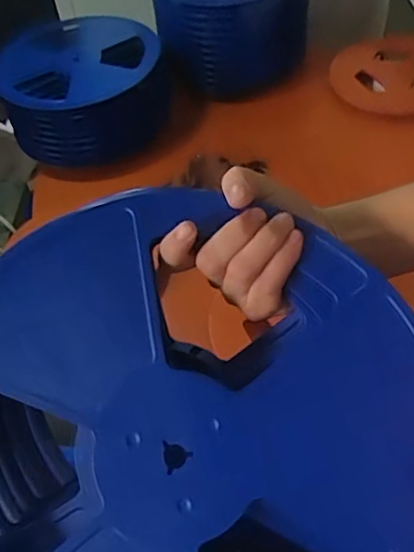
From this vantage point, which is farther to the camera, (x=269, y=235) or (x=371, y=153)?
(x=371, y=153)

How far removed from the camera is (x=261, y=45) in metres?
1.13

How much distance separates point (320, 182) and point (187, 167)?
277 millimetres

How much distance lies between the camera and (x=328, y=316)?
364mm

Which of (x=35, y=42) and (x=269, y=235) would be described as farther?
(x=35, y=42)

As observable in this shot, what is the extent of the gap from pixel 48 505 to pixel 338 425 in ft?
0.82

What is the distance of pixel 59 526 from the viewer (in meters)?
0.38

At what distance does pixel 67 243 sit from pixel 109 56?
80.4cm

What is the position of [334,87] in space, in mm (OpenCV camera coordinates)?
(262, -389, 1221)

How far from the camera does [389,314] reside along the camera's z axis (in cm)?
35.9

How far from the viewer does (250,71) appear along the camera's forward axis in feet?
3.88

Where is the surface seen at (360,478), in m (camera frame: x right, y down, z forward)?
(0.090, 0.118, 0.348)

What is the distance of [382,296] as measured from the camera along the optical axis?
36.1cm

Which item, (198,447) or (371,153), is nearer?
(198,447)

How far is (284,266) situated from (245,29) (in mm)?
838

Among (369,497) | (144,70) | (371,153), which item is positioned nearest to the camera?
(369,497)

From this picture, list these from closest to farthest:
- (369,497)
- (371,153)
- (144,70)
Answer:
(369,497) < (144,70) < (371,153)

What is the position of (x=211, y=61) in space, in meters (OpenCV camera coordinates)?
(0.009, -0.402, 1.107)

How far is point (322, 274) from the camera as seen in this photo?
1.203ft

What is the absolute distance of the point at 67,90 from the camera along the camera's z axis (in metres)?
1.05

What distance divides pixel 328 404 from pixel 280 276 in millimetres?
83

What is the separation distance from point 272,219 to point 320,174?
2.807ft

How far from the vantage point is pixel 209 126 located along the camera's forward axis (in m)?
1.14
